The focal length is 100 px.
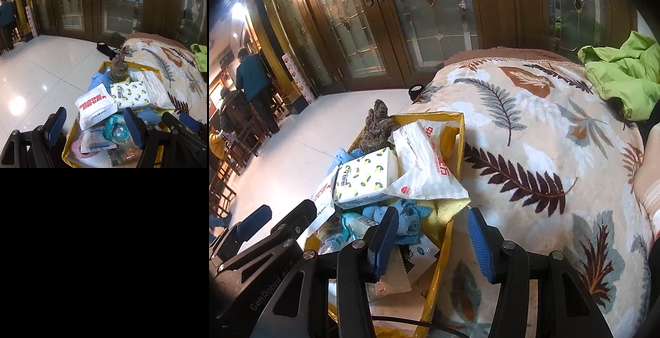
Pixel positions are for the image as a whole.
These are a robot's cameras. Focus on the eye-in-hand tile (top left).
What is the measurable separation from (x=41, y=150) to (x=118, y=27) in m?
1.248

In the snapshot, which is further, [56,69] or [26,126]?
[56,69]

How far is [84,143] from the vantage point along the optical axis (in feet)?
0.488

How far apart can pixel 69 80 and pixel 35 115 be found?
0.441 metres

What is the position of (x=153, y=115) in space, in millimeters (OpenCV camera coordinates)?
(92, 57, 152)

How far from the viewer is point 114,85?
189 mm

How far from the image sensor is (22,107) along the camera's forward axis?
61.0 cm

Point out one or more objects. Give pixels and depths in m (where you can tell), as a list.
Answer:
- green jacket (206, 61)
- desiccant sachet (97, 142): 0.147 m
- white wet-wipe pack (152, 84): 0.190 m
- cartoon pack (117, 131): 0.159 m
- lemon-print tissue pack (130, 96): 0.169 m
- shiny tiled floor (25, 79): 0.829 m

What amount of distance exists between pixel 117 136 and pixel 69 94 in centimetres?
65.4

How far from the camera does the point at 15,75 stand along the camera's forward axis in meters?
0.866

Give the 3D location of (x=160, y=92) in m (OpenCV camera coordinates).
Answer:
(0.120, 0.017, 0.174)

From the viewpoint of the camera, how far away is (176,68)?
337 millimetres

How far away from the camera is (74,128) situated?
6.84 inches

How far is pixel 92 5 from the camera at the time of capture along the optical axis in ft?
2.992

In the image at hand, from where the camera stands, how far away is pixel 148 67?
0.876 feet

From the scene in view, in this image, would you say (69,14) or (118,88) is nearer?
(118,88)

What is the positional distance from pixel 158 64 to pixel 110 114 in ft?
1.025
